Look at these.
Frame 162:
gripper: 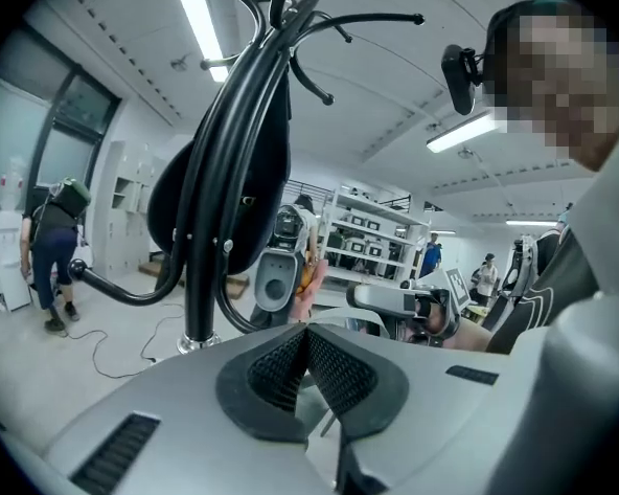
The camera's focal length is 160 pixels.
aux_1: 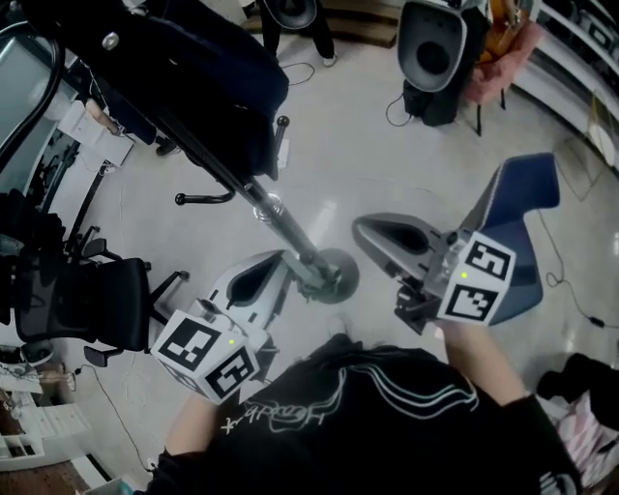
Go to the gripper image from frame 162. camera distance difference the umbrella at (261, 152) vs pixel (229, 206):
0.04 m
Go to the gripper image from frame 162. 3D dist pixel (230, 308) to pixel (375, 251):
2.80 m
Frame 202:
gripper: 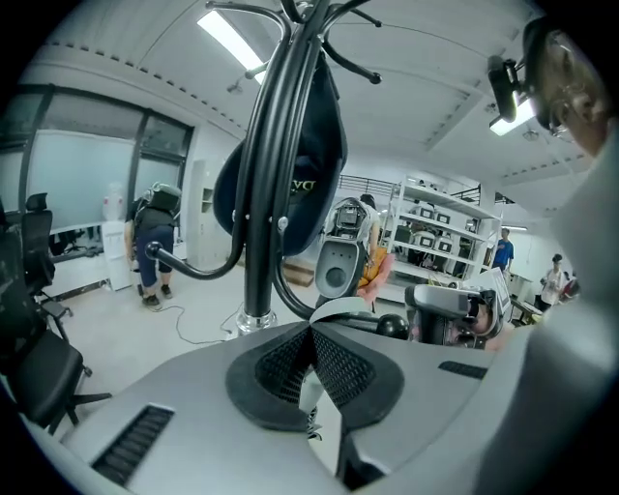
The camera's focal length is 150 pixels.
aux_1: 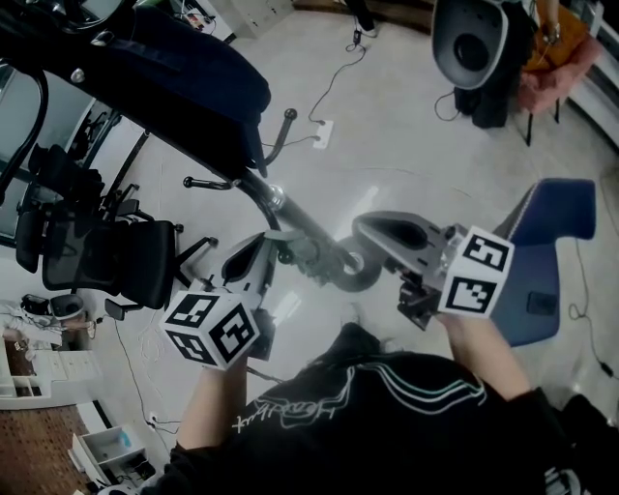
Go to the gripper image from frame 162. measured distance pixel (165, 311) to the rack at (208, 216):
2.11 m
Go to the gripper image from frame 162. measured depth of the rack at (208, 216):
0.13 m
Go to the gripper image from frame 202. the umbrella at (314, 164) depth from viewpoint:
0.17 m
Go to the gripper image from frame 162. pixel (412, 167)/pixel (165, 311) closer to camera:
pixel (165, 311)
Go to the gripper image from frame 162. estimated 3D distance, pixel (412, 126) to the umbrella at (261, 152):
2.29 m
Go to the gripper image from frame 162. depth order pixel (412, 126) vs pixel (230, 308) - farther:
pixel (412, 126)
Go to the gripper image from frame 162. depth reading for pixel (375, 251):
2.65 m
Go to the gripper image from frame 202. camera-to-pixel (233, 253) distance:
0.15 m
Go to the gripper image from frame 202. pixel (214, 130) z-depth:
2.06 m
